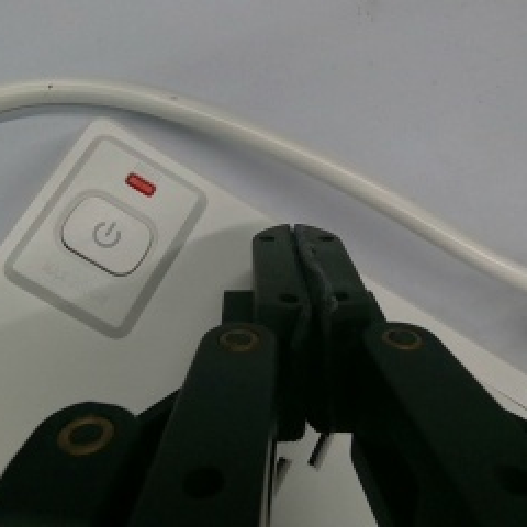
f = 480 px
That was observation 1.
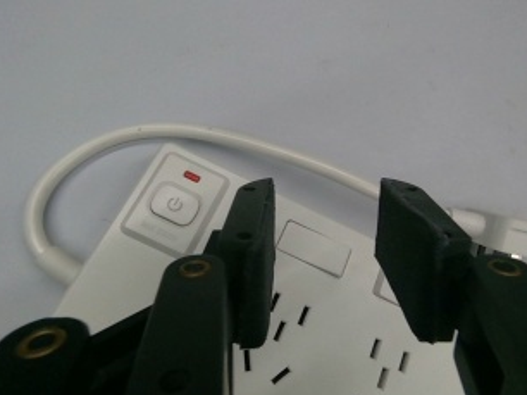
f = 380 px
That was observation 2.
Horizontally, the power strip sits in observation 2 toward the right.
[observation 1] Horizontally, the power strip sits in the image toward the left.
